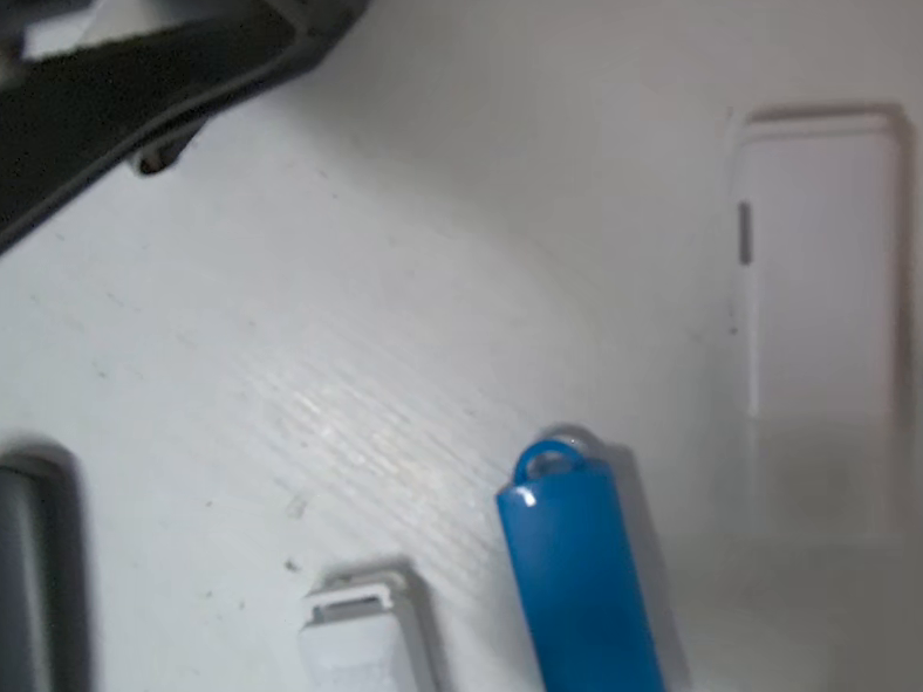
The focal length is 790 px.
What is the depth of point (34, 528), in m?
0.127
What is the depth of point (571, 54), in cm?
10.7
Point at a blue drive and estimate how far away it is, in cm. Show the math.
Pixel: (569, 556)
Edges: (534, 648), (647, 620)
Size in pixels = √((647 − 534)² + (648 − 620)²) = 116 px
Real size ≈ 1.7 cm
Distance = focal length × real size / size in pixels = 790 × 1.7 / 116 = 11.6 cm
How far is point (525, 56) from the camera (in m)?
0.108
